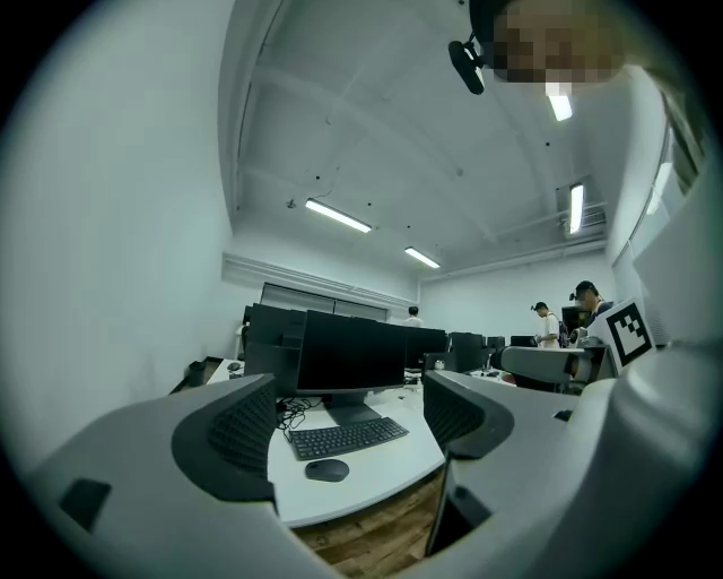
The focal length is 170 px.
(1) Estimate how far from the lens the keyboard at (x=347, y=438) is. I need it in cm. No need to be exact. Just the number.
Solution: 45
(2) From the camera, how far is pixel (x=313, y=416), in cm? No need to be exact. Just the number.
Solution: 59
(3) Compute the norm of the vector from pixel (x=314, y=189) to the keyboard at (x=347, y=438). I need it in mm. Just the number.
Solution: 3350
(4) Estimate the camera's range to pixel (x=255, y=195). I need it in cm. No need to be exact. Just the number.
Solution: 282
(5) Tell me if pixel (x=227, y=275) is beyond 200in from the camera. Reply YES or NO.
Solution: NO
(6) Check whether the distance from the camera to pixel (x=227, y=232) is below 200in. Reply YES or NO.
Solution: YES
